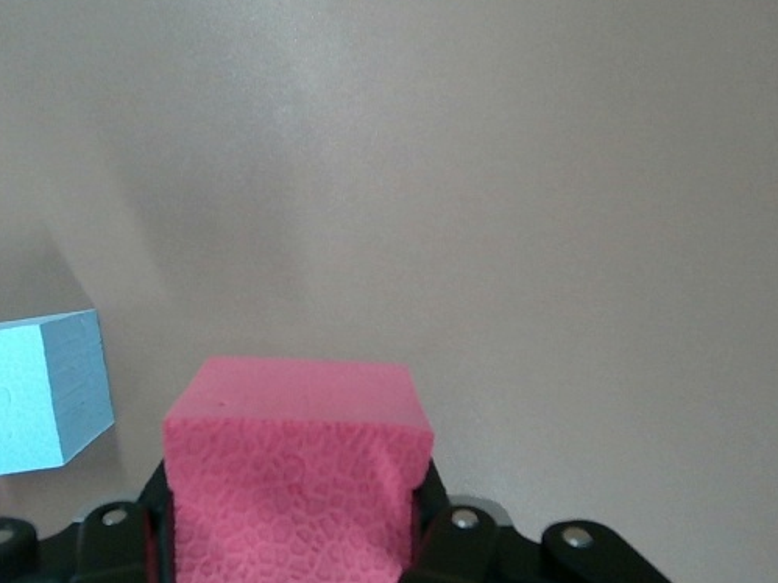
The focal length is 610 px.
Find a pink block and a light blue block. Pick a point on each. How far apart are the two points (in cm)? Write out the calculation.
Pink block: at (297, 460), depth ≈ 12.4 cm
Light blue block: at (10, 398), depth ≈ 24.5 cm
Offset in the image plane ≈ 12.7 cm
Depth offset = 24.5 - 12.4 = 12.1 cm
Distance = √(offset in the image plane² + depth offset²) = √(12.7² + 12.1²) = 17.5 cm
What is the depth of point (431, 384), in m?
0.309
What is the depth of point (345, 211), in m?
0.305
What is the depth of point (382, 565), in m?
0.129
